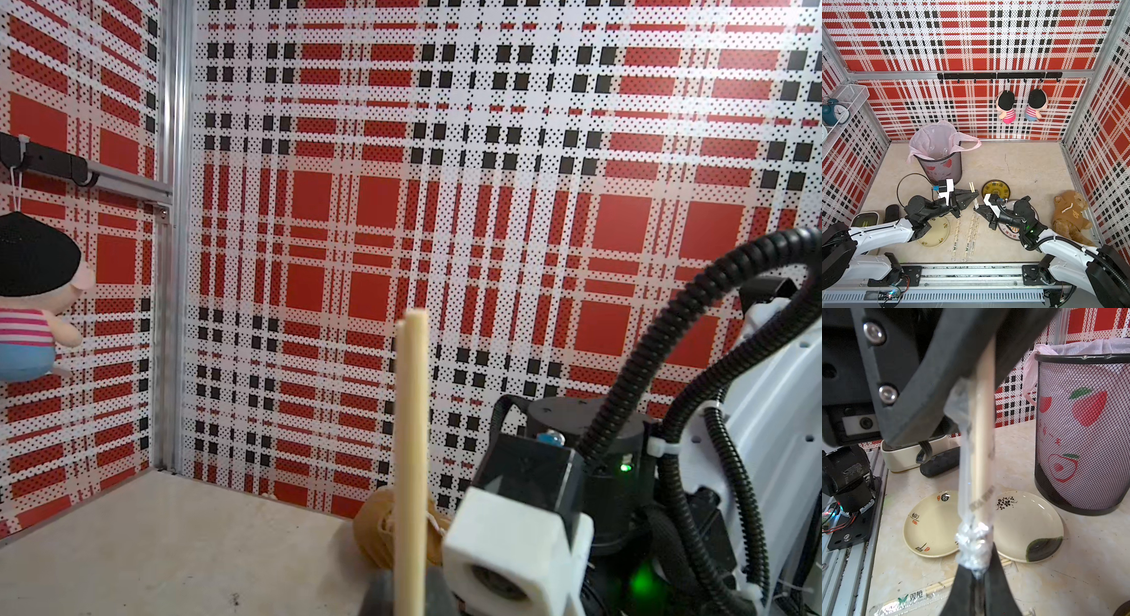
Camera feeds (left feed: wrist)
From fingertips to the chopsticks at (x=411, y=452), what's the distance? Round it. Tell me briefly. Measured from the fingertips, the chopsticks at (x=411, y=452) is 4 cm away.
